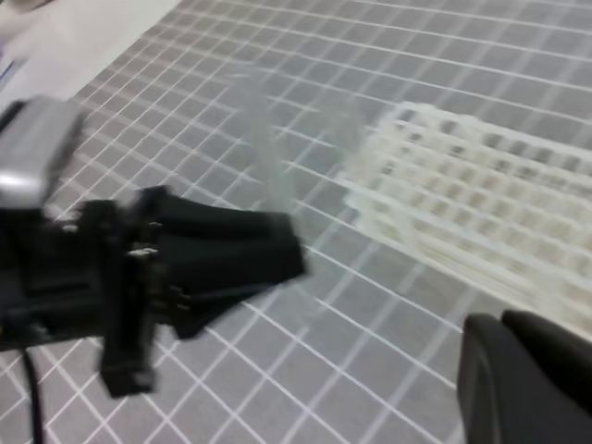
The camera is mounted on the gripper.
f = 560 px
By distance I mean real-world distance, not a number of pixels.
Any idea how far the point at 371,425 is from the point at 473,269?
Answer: 138 millimeters
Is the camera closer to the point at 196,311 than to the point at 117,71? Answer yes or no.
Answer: yes
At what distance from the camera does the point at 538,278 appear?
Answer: 365 millimeters
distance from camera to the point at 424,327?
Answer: 432 millimeters
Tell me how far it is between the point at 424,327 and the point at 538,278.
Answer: 97 millimeters
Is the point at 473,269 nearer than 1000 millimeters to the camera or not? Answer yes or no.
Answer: yes
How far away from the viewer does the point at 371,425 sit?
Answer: 400 millimeters
